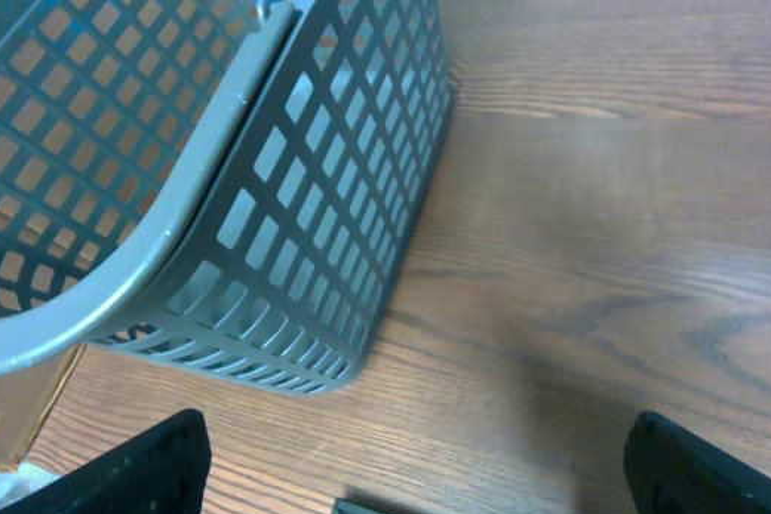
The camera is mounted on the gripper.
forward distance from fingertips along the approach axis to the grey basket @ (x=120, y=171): 339mm
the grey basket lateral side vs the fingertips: left
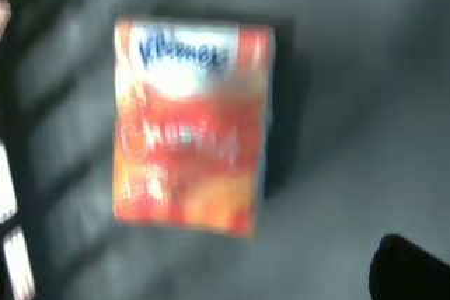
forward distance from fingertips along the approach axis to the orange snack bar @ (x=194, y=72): 68mm
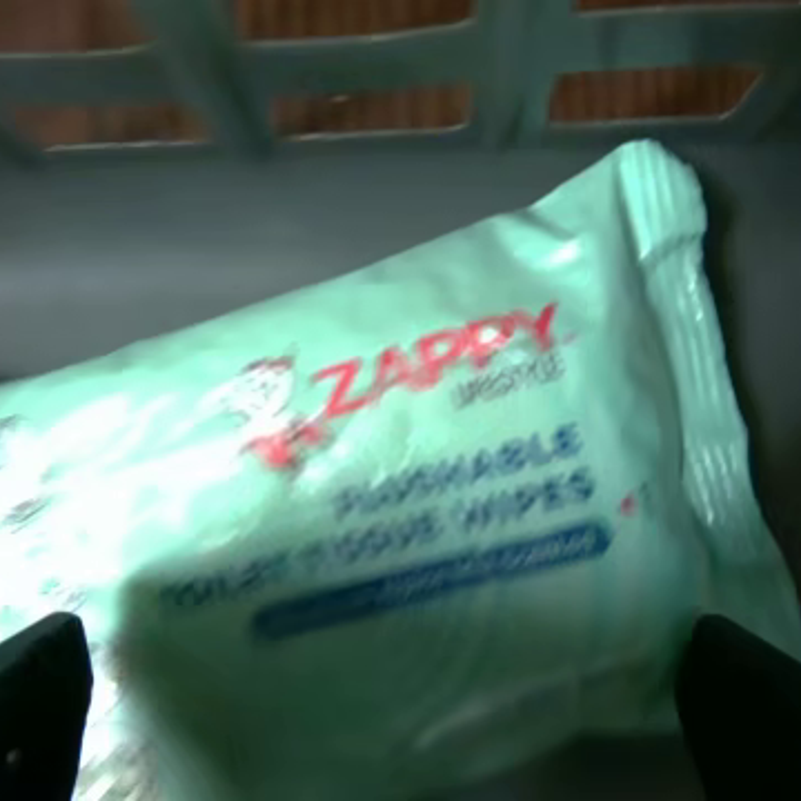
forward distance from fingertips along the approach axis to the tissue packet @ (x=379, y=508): 11mm
